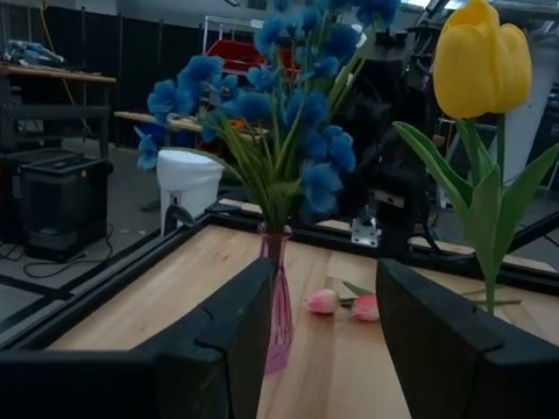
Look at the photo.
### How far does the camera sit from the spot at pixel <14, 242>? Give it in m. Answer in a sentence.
The distance from the camera to the spot at pixel <14, 242> is 2.32m.

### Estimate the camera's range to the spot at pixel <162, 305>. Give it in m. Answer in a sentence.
The spot at pixel <162, 305> has a depth from the camera of 0.47m.

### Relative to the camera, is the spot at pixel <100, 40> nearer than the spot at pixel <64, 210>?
no

